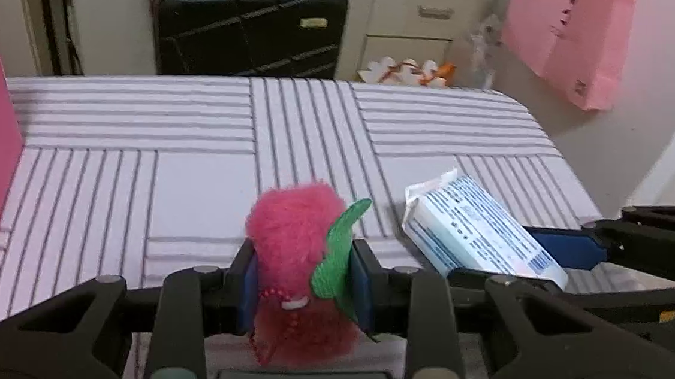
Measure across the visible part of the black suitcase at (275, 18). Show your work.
Physical size ≈ 34.4 cm
Opposite edges: (152, 16), (345, 20)
Size in pixels = √((345 - 152)² + (20 - 16)²) = 193 px
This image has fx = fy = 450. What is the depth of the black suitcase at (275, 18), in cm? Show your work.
Distance from the camera = focal length · physical size / size in pixels = 450 · 34.4 / 193 = 80.2 cm
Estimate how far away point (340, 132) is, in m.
0.275
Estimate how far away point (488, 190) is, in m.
0.255
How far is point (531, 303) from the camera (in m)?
0.087
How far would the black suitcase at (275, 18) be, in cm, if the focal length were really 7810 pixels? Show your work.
Distance from the camera = focal length · physical size / size in pixels = 7810 · 34.4 / 193 = 1392.0 cm
